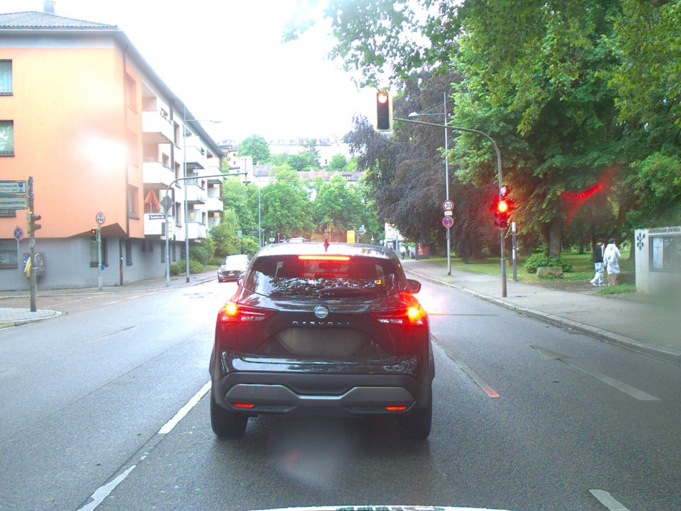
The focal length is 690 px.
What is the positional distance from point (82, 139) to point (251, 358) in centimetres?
3137

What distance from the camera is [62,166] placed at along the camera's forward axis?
33.4 meters

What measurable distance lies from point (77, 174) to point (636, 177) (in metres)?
26.1

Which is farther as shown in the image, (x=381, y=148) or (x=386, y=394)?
(x=381, y=148)

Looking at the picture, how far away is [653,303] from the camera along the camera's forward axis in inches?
679

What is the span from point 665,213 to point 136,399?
30404 millimetres

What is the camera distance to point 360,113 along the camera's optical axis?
204 ft

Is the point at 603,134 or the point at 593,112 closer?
the point at 593,112

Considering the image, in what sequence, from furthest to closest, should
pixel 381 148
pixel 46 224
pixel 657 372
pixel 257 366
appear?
pixel 381 148 → pixel 46 224 → pixel 657 372 → pixel 257 366

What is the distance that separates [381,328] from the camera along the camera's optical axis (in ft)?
16.8

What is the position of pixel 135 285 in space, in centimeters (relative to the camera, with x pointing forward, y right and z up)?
(3581, -1057, -149)

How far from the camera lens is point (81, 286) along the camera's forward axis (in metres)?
33.8

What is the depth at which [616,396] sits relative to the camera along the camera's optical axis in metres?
7.55

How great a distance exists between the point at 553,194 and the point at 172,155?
1050 inches

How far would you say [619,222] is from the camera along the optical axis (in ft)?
109

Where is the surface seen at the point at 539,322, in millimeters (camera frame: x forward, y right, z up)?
(15918, 4636, -1477)

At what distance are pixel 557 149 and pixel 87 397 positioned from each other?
28796 mm

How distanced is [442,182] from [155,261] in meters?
18.6

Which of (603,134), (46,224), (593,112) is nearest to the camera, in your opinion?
(593,112)

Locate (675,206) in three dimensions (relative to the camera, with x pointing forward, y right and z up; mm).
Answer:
(32396, 15950, 2224)

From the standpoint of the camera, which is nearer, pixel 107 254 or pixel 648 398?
pixel 648 398

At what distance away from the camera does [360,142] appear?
63500 millimetres

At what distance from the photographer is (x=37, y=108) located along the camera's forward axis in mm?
33331
